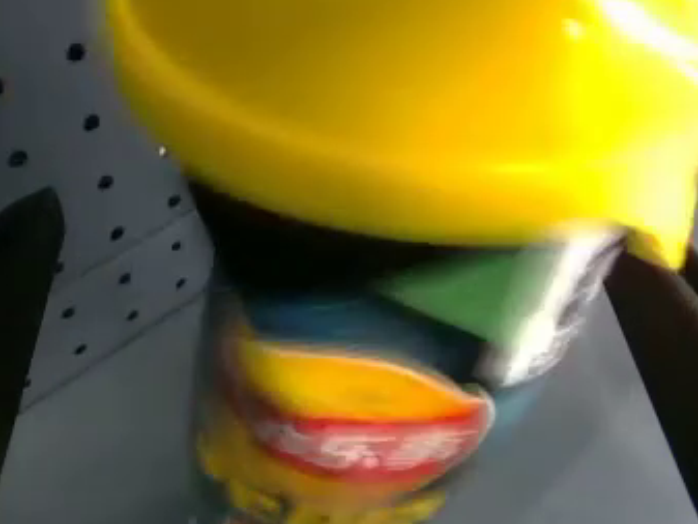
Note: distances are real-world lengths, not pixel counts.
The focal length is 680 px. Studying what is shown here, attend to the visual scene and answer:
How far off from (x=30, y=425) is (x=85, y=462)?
0.030 m

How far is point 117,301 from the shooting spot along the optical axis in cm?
27.6

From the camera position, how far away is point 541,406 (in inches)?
11.10

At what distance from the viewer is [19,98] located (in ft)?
0.673

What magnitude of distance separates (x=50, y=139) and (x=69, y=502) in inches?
5.12

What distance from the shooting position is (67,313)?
10.35 inches

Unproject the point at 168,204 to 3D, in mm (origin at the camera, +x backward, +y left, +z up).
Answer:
(-275, 75, 23)

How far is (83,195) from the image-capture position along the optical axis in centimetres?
24.2

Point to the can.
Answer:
(404,380)

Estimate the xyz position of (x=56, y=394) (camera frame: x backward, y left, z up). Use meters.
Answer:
(-0.267, 0.120, -0.055)

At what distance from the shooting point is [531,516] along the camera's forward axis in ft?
0.820

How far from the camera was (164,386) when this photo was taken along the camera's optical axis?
0.273 metres

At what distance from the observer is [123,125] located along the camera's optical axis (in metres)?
0.237
